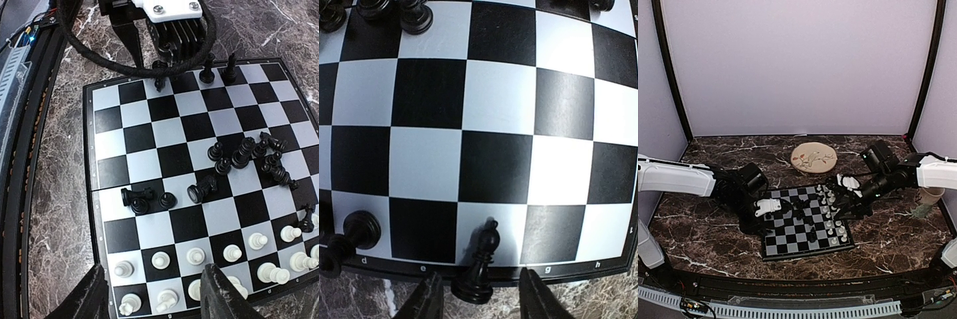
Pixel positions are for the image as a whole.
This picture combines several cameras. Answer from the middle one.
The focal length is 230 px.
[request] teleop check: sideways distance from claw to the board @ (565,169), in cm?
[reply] About 3.9 cm right.
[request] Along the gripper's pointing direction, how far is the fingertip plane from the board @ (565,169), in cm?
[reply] Roughly 2.8 cm.
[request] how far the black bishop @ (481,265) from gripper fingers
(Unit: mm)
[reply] Around 8 mm, I'd say.
